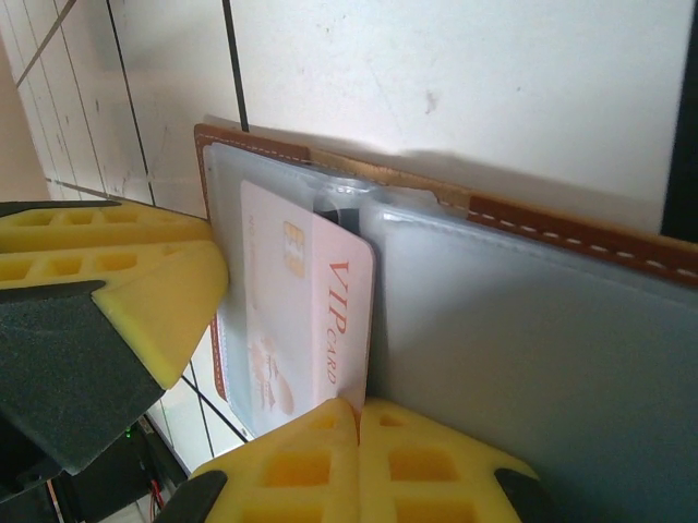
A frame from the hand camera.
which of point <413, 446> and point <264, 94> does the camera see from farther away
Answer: point <264, 94>
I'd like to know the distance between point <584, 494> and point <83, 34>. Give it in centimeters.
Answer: 27.0
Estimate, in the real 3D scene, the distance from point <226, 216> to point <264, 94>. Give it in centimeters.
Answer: 3.8
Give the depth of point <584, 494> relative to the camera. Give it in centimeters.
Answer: 6.3
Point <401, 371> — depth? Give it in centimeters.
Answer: 8.2
